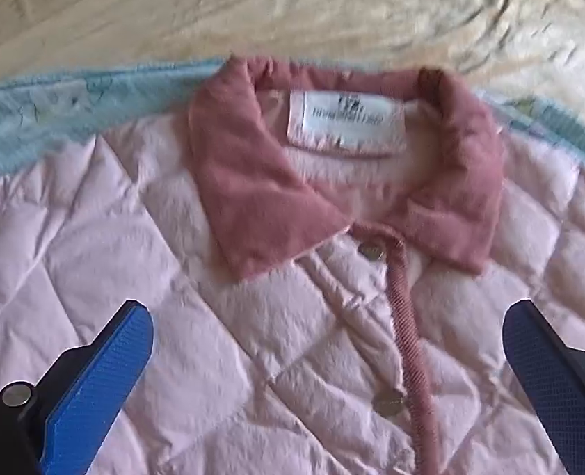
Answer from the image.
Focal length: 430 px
Operator: Along the viewing direction, how far away is the spot at (x=542, y=471)?
(A) 179 millimetres (B) 264 millimetres
Robot: (A)
Operator: Estimate the distance that separates the spot at (x=138, y=35) and the spot at (x=447, y=114).
(A) 360 millimetres (B) 229 millimetres (C) 567 millimetres (D) 892 millimetres
Robot: (A)
Operator: The spot at (x=90, y=87) vs the spot at (x=7, y=301), which is nearer the lens?
(A) the spot at (x=90, y=87) (B) the spot at (x=7, y=301)
Robot: (B)
Operator: Q: distance between the spot at (x=217, y=363) and the spot at (x=90, y=87)?
(A) 152 millimetres (B) 77 millimetres (C) 302 millimetres
Robot: (C)
Operator: Is it the spot at (x=217, y=363) or the spot at (x=138, y=35) that's farther from the camera?
(A) the spot at (x=138, y=35) (B) the spot at (x=217, y=363)
Robot: (A)
Operator: How far is the spot at (x=7, y=301) away from the spot at (x=222, y=339)?
(A) 132 millimetres (B) 88 millimetres
Robot: (A)
Operator: In this picture, how far from the camera is the spot at (x=447, y=114)?
(A) 872 millimetres (B) 311 millimetres (C) 438 millimetres (D) 618 millimetres
Robot: (B)
